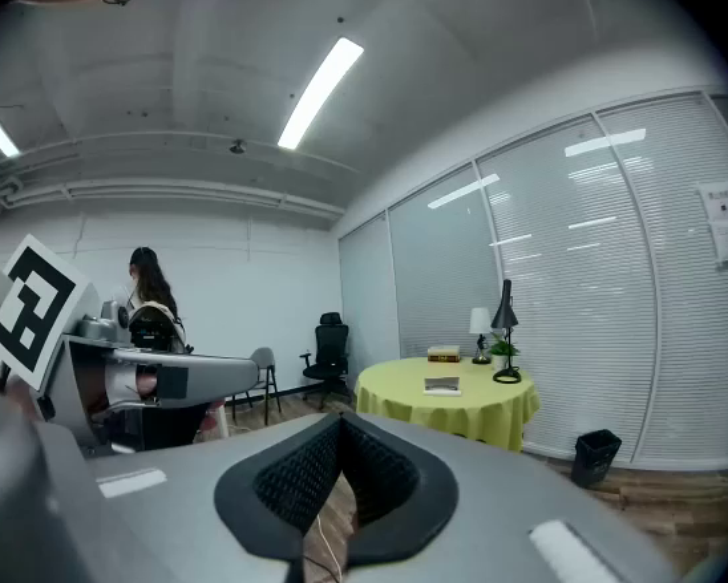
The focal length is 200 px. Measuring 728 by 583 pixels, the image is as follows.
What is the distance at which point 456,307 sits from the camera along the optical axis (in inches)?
66.63

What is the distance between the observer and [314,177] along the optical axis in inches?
121.46

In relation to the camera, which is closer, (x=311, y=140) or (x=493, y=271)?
(x=493, y=271)

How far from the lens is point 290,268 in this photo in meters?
2.822

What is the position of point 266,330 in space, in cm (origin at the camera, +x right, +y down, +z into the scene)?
(-130.7, 50.7, 246.5)

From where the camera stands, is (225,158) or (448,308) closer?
(448,308)

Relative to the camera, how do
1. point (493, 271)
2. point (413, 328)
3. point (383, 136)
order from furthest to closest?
1. point (383, 136)
2. point (413, 328)
3. point (493, 271)

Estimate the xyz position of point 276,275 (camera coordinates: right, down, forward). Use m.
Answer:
(-1.230, -0.241, 2.694)

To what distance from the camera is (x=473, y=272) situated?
1585 millimetres

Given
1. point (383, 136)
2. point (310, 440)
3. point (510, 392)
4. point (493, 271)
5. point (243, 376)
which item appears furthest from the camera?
point (383, 136)

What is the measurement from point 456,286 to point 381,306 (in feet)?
3.115

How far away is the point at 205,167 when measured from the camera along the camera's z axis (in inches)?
82.01

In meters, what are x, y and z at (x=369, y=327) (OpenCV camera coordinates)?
(0.080, 0.462, 2.562)

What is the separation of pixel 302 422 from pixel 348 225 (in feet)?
10.124

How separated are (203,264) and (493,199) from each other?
3.202 m

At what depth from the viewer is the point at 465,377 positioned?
3.211ft

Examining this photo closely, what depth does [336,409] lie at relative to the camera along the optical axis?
2088 millimetres

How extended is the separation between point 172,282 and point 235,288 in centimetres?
83.6

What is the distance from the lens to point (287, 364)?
99.92 inches

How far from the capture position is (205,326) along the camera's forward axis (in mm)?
2023

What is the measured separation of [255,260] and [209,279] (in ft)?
2.216

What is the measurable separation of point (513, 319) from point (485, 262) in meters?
0.755

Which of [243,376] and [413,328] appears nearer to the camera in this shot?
[243,376]
